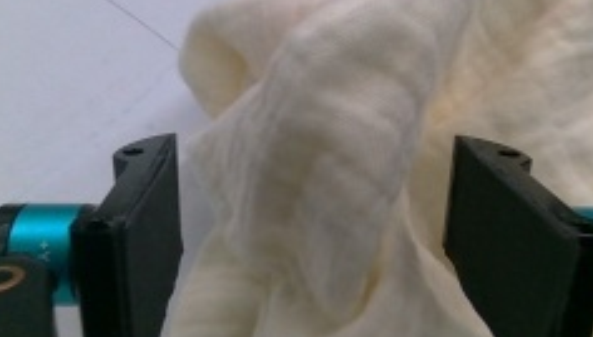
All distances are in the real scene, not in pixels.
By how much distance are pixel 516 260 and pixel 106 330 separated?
0.057m

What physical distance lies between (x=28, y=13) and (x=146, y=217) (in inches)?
6.06

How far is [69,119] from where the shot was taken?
6.76 inches

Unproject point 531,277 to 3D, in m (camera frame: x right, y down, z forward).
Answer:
(0.031, 0.015, 0.075)

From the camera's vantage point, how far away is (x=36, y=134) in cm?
16.8

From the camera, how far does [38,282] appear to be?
0.065 m

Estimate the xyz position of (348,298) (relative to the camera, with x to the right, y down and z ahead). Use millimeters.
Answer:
(8, 21, 91)

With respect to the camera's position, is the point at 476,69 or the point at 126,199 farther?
the point at 476,69

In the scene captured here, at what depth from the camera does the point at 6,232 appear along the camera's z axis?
7.5cm

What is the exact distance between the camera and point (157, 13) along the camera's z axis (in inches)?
7.83

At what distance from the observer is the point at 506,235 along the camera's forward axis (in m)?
0.081

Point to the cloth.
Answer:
(383, 101)

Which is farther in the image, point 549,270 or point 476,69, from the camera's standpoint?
point 476,69

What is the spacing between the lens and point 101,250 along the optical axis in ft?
0.230

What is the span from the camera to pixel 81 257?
0.071m

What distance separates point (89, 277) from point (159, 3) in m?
0.154

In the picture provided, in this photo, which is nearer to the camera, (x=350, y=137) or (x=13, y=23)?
(x=350, y=137)
